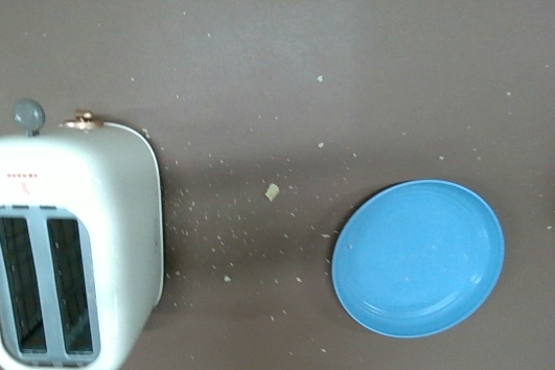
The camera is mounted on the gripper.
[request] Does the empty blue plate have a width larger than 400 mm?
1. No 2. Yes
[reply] 1
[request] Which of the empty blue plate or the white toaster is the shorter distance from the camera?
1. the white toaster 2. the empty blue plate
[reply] 1
